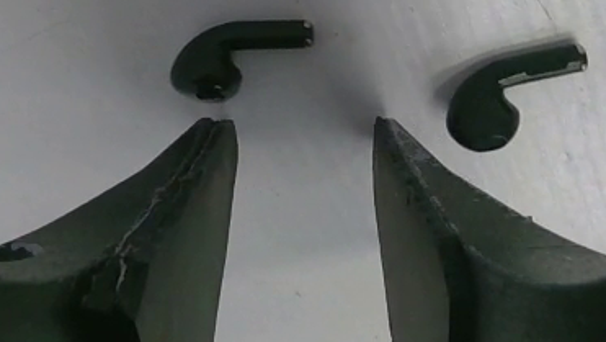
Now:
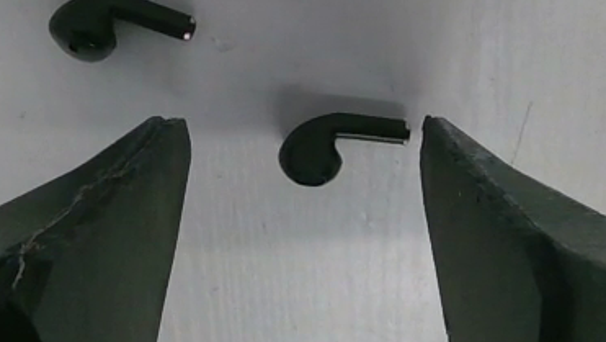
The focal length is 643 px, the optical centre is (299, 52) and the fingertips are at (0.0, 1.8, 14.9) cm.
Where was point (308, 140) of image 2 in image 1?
[473, 101]
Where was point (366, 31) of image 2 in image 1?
out of view
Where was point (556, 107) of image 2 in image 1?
out of view
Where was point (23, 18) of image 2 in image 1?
[143, 80]
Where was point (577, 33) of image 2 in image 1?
out of view
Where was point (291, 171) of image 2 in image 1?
[465, 140]
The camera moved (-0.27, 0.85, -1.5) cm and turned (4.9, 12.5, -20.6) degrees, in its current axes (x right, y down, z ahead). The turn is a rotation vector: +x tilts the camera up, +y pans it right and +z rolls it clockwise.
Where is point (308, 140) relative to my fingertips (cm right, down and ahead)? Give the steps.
Same point in image 1: (473, 101)
Lens distortion: small
Corrected for the turn = (473, 101) rotated by (-4.9, -12.5, 20.6) degrees = (296, 186)
Shift in y = 186 - 140 = 46 px
Pixels from centre = 186 - 52 = 134 px
Depth = (focal length × move down - pixels from centre × move ahead) / shift = (643 × 0.85 - 134 × (-1.5)) / 46 = (546.55 - (-201)) / 46 = 747.55 / 46 = 16.3 cm
Right of the camera = (x - centre x) × depth / focal length = (308 - 299) × 16.3 / 643 = 0.2 cm
Down from the camera = (y - centre y) × depth / focal length = (140 - 52) × 16.3 / 643 = 2.2 cm
Offset = (right, down, depth) - fingertips = (0.2, 2.2, 16.3) - (0.0, 1.8, 14.9) = (0.2, 0.4, 1.4) cm
Between the fingers? maybe
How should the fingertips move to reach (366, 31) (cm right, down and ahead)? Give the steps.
Same point in image 1: out of view, so can't triangulate
Estimated depth ≈ 15.2 cm
Right of the camera = (x - centre x) × depth / focal length = (366 - 299) × 15.2 / 643 = 1.6 cm
Down from the camera = (y - centre y) × depth / focal length = (31 - 52) × 15.2 / 643 = -0.5 cm
Offset = (right, down, depth) - fingertips = (1.6, -0.5, 15.2) - (0.0, 1.8, 14.9) = (1.6, -2.3, 0.3) cm
Between the fingers? no
